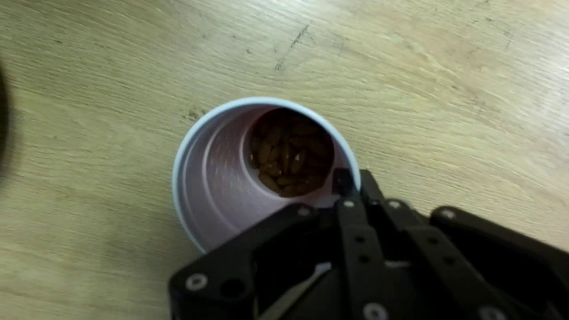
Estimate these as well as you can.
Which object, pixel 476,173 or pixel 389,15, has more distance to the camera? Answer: pixel 476,173
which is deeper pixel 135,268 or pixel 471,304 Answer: pixel 135,268
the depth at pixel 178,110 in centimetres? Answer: 26.6
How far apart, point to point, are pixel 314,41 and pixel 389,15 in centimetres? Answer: 6.6
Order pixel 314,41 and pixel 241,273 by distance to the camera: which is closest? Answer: pixel 241,273
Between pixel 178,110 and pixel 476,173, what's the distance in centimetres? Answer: 27.9
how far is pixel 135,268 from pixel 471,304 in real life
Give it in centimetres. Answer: 29.6
